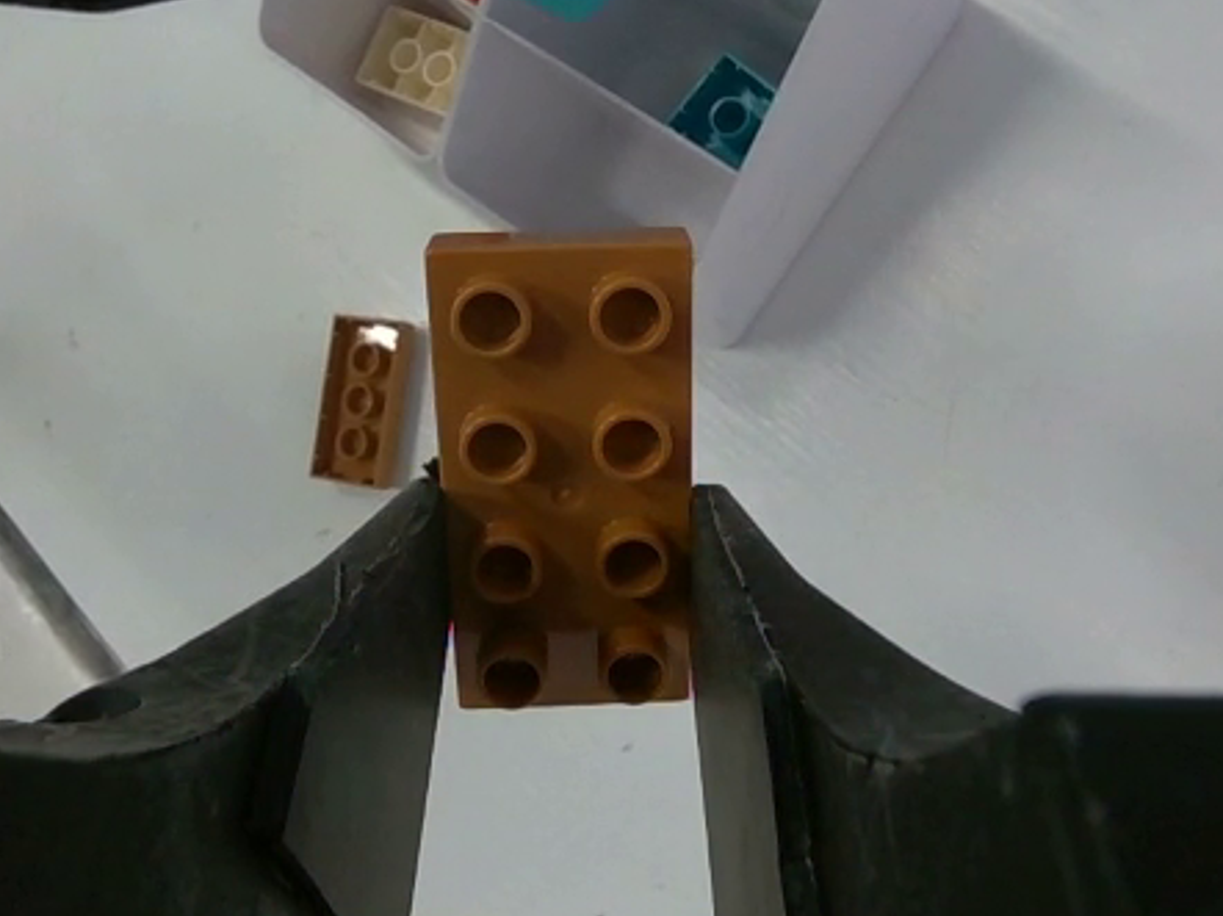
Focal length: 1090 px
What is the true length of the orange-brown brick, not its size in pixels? I'd put the orange-brown brick at 6.1 cm.
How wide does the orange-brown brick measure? Around 3.1 cm across.
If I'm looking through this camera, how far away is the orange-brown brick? Approximately 13.3 cm.
